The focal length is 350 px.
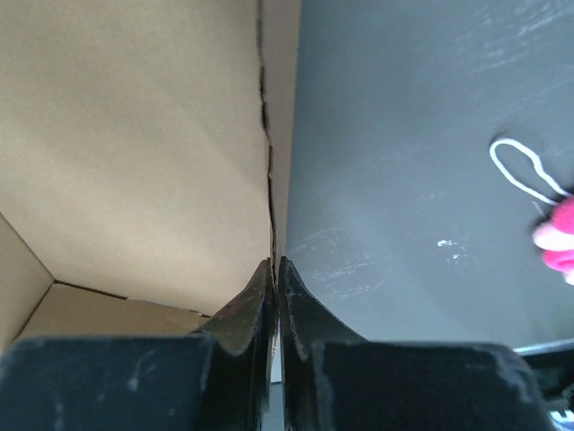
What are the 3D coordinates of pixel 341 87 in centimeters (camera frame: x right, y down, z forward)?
(2.2, -5.3, 14.1)

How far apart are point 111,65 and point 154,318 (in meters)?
0.191

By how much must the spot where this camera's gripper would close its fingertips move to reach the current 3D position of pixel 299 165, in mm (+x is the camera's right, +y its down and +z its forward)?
(10, -46, 20)

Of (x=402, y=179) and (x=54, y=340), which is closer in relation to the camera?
(x=54, y=340)

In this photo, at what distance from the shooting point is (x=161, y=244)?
226 millimetres

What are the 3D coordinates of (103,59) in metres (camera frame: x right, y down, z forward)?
(-0.077, -0.066, 0.145)

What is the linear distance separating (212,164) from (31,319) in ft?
0.653

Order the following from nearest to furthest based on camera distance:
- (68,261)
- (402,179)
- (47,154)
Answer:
(402,179) → (47,154) → (68,261)

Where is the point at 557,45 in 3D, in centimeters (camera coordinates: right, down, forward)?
(9.2, -5.9, 11.9)

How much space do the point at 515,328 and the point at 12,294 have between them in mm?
337

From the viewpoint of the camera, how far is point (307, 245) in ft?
0.672

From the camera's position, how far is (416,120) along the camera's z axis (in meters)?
0.145

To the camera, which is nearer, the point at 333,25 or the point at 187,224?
the point at 333,25

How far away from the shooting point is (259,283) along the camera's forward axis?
11.4 cm

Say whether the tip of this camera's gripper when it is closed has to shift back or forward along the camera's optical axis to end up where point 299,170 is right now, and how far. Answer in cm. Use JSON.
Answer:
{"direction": "forward", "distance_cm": 2.2}

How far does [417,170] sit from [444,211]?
29 mm

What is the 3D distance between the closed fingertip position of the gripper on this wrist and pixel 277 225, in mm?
53

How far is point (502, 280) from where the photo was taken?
7.81 inches

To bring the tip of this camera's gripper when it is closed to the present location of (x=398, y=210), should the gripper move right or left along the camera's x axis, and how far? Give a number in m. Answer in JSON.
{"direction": "right", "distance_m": 0.060}

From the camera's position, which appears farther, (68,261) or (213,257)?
(68,261)

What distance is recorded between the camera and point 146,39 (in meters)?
0.138

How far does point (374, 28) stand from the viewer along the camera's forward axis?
125 millimetres

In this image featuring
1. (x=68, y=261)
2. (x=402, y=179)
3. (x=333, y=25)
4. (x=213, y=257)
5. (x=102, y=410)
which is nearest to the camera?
(x=102, y=410)

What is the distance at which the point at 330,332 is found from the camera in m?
0.077

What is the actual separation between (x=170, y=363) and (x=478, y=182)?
0.163 meters

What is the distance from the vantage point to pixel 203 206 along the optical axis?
0.648 feet
